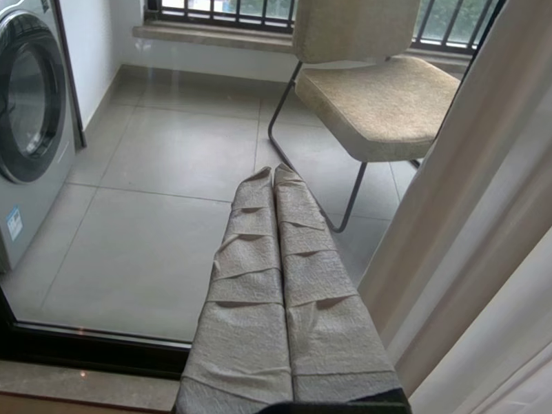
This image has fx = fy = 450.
Report the depth value at the stone sill at (68,381). (Unit: m)
approx. 1.07 m

Report the depth value at pixel (515,340). (Unit: m)
approx. 0.85 m

Report the depth value at pixel (132,32). (Unit: m)
approx. 1.99 m

